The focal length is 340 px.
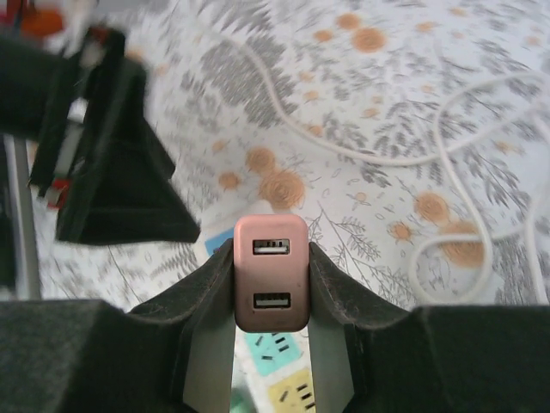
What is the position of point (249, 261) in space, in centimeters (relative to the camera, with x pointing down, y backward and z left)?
(1.8, -11.1, 0.9)

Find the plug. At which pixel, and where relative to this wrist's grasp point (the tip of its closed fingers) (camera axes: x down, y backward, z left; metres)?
(271,273), offset (0.003, 0.039, 0.000)

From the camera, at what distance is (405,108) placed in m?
0.360

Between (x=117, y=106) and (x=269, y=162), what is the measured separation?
0.213 m

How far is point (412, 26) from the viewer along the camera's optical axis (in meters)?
0.405

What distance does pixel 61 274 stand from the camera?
332mm

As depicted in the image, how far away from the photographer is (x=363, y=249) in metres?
0.306

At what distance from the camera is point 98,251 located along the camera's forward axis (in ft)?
1.106

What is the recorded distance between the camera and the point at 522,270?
0.926 feet

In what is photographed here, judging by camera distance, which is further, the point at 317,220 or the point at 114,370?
the point at 317,220

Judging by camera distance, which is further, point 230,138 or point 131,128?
point 230,138

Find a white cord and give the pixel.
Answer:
[447, 155]

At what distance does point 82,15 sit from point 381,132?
486 mm

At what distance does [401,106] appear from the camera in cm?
36.2

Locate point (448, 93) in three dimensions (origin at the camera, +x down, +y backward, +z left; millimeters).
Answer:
(-120, -361, -184)

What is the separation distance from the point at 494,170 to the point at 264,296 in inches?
12.00

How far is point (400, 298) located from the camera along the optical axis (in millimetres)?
285

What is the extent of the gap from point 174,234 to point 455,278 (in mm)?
233

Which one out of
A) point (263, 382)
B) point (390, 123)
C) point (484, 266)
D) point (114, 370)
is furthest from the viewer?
point (390, 123)
